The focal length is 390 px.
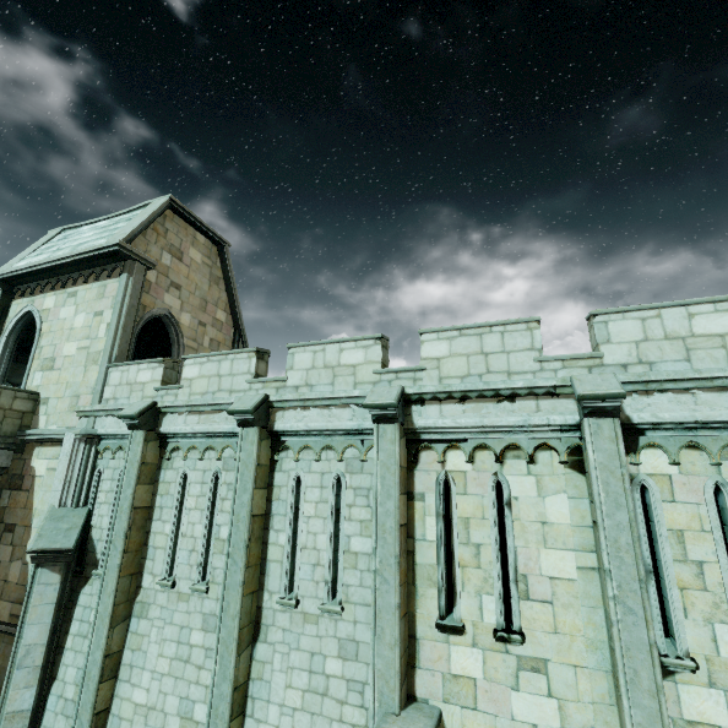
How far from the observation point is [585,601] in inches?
247

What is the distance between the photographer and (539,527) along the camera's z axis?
677 cm

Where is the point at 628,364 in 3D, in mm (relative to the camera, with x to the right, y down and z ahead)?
(4529, 13, 6734)

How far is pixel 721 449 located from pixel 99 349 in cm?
1487

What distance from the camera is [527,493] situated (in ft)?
22.9

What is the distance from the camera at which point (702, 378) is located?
6.19 metres

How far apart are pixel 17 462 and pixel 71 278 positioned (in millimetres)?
6149

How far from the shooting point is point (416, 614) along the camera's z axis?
7.09 meters

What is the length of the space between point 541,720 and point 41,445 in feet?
45.4

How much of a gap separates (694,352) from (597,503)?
299 cm

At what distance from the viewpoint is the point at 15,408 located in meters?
11.8

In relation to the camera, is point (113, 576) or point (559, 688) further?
point (113, 576)

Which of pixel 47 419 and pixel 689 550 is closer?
pixel 689 550

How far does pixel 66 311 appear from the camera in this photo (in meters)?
13.1

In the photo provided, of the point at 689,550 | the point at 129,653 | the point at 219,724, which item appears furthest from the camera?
the point at 129,653

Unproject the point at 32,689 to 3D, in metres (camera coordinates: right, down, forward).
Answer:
(-7.49, 7.35, 8.96)

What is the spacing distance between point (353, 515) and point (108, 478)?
7197mm

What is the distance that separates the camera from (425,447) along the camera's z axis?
25.7ft

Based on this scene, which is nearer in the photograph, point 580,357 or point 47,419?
point 580,357

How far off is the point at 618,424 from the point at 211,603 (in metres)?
8.77

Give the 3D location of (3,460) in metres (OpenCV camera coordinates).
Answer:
(-10.45, 2.79, 11.38)

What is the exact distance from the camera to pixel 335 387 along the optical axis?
340 inches

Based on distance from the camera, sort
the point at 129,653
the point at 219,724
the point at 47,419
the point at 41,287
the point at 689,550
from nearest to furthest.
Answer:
the point at 689,550 < the point at 219,724 < the point at 129,653 < the point at 47,419 < the point at 41,287
